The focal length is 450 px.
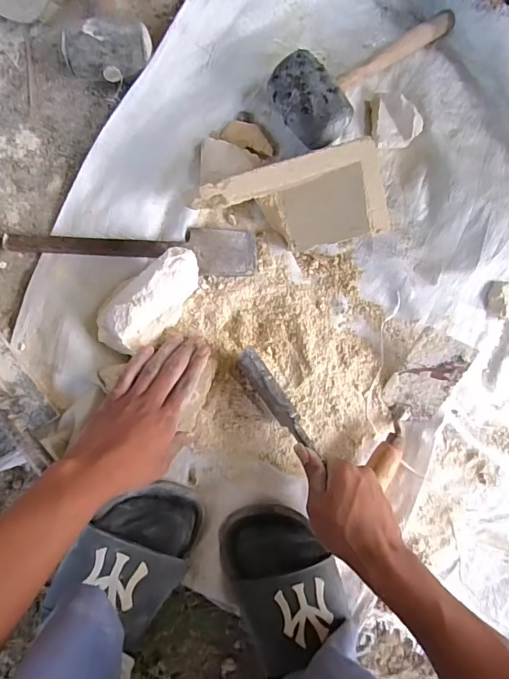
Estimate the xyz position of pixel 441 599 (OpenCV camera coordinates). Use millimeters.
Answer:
(156, 217, 381)

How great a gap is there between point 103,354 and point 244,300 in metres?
0.173

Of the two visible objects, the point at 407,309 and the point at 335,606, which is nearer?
the point at 335,606

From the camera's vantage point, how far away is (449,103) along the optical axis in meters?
0.598

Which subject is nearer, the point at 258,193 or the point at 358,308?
the point at 258,193

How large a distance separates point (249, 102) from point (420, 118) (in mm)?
213

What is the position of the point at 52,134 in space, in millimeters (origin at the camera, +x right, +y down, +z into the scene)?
(-235, -239, 526)

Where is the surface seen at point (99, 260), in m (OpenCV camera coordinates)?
(-0.179, -0.092, 0.523)

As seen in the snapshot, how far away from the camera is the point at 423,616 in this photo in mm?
376

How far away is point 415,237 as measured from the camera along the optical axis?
577mm

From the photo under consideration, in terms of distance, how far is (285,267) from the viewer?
55.8 centimetres

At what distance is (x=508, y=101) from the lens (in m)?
0.583

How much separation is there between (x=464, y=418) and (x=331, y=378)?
0.184m

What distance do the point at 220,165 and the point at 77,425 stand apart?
1.112ft

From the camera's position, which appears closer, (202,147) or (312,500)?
(312,500)

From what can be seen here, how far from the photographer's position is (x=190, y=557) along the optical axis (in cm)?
49.6

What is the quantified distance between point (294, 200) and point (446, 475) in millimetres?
378

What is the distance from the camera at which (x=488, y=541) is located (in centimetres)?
56.4

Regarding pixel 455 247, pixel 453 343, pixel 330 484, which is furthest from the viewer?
pixel 455 247

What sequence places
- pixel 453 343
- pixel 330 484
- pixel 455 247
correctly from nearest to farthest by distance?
pixel 330 484
pixel 453 343
pixel 455 247

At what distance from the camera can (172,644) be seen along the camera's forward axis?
48.8cm

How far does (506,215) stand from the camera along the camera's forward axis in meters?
0.574

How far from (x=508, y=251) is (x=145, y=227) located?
45.0 cm
